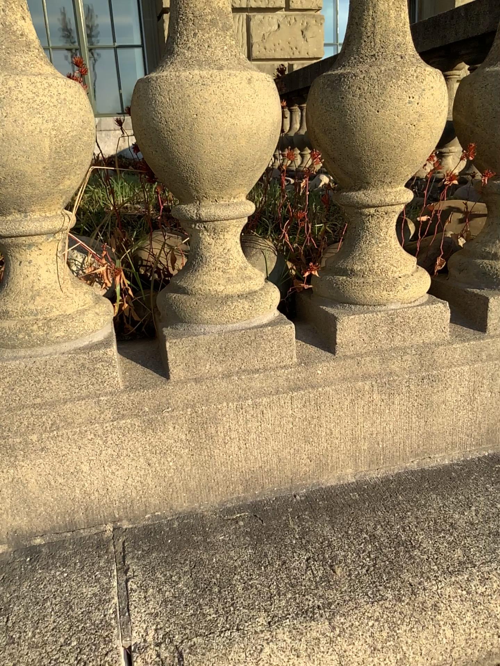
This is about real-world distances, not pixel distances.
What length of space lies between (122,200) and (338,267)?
39cm

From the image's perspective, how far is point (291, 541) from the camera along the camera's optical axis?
0.75 metres

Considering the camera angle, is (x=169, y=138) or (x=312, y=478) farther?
(x=312, y=478)

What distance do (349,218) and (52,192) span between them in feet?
1.42

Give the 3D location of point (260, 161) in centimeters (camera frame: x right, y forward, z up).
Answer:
(2, 76, 23)

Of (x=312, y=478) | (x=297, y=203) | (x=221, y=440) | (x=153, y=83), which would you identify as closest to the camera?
(x=153, y=83)

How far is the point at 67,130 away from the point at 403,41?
0.47 m

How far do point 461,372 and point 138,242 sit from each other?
0.59 meters

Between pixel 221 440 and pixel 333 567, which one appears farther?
pixel 221 440

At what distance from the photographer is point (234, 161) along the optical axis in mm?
725

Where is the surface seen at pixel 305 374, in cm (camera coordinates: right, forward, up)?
(8, 81, -7)

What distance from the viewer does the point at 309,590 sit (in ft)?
2.23

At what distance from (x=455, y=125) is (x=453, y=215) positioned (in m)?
0.18

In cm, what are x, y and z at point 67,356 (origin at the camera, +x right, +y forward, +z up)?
(-24, 74, -4)

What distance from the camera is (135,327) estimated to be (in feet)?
3.05

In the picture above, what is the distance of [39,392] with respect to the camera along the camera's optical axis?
2.40 feet

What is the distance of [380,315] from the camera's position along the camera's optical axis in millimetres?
844

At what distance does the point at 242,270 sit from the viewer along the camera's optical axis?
2.67 ft

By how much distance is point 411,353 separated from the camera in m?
0.85

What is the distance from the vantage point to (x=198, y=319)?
78 centimetres

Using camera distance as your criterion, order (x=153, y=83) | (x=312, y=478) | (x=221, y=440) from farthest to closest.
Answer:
(x=312, y=478), (x=221, y=440), (x=153, y=83)

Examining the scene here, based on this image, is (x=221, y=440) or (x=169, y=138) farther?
(x=221, y=440)

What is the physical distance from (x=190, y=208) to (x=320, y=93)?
0.25 meters
